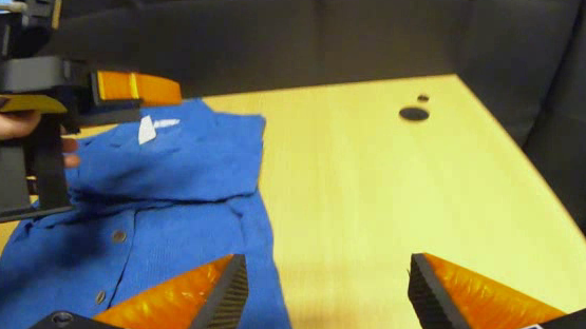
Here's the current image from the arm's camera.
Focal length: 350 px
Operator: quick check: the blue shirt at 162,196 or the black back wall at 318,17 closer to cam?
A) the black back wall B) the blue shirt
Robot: B)
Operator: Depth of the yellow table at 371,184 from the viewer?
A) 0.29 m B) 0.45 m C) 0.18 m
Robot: B)
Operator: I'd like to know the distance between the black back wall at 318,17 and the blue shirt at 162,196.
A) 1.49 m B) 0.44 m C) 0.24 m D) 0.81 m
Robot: B)
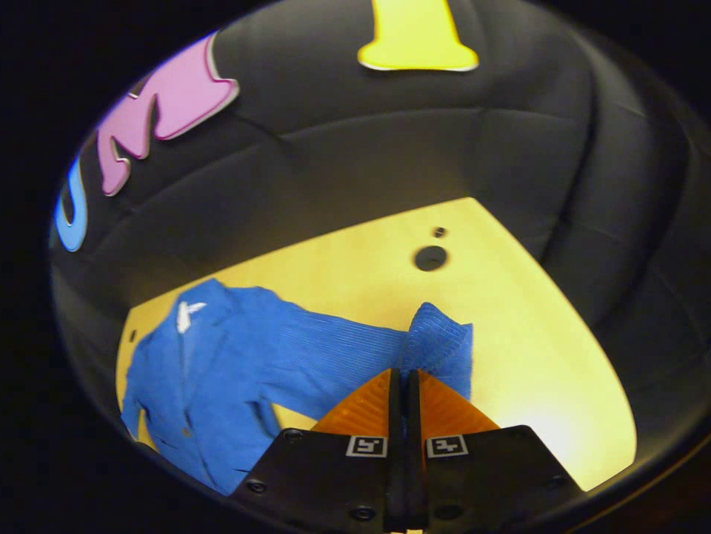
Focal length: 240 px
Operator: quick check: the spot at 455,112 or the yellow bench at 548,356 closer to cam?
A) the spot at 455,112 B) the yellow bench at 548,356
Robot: B)
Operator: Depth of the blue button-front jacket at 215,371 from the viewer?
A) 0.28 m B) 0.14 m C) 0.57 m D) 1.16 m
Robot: A)
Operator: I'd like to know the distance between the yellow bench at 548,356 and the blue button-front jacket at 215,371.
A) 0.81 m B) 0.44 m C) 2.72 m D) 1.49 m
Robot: B)
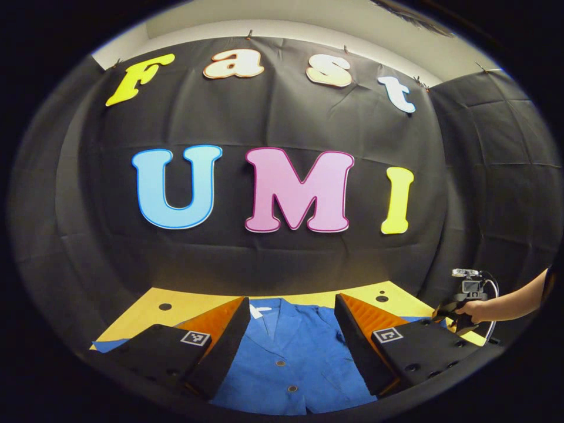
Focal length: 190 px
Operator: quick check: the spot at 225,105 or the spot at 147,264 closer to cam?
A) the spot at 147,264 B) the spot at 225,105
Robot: B)
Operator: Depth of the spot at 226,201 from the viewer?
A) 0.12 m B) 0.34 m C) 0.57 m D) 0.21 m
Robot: C)
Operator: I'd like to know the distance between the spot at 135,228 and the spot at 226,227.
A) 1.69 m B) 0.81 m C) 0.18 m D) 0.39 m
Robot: D)
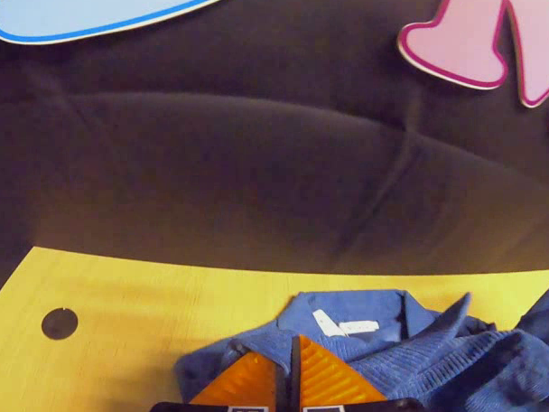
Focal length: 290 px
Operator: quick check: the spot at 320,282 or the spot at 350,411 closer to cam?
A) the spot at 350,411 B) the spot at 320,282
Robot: A)
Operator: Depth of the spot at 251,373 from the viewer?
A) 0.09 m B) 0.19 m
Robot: A)
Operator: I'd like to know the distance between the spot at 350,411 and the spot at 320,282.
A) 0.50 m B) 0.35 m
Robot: B)
